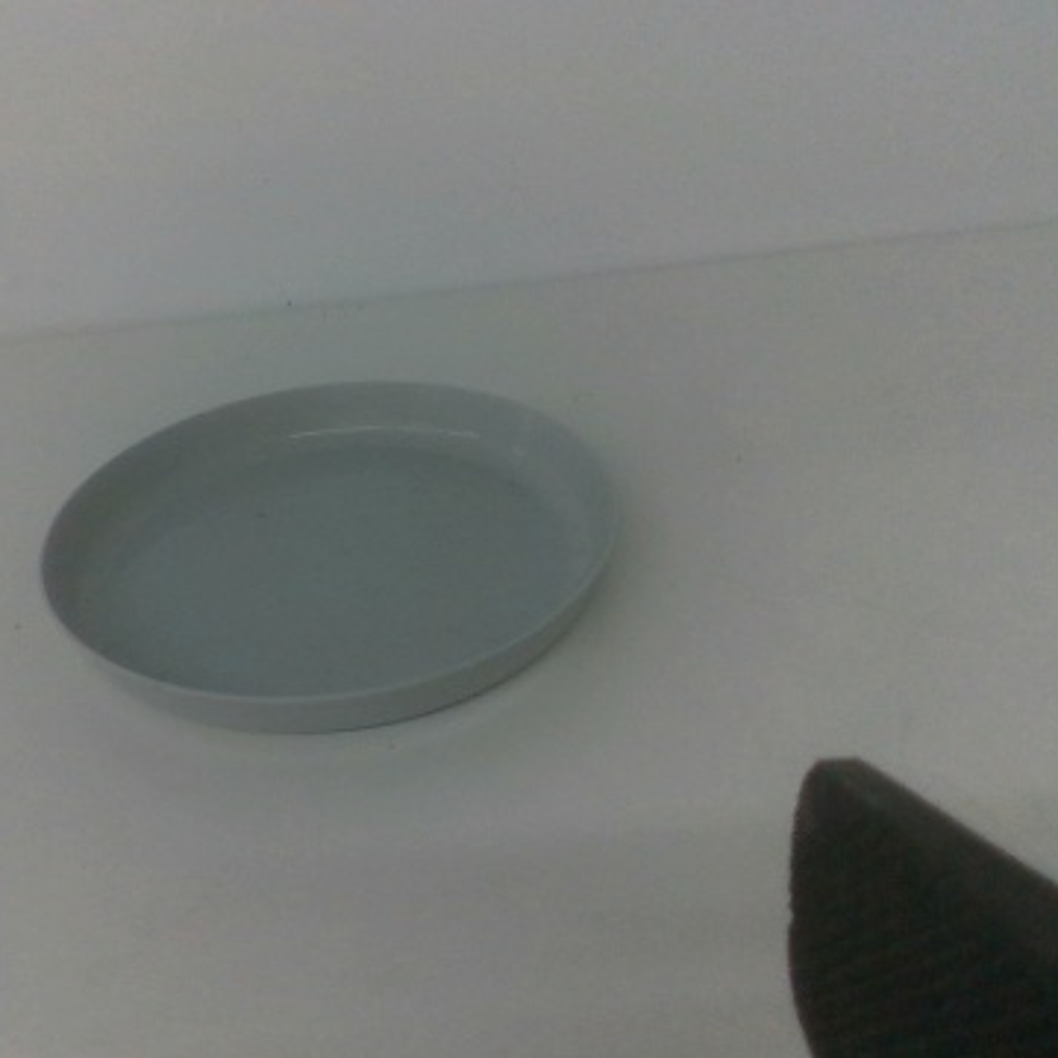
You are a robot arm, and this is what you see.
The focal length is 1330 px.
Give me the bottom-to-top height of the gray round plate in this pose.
It stands 0.7in high.
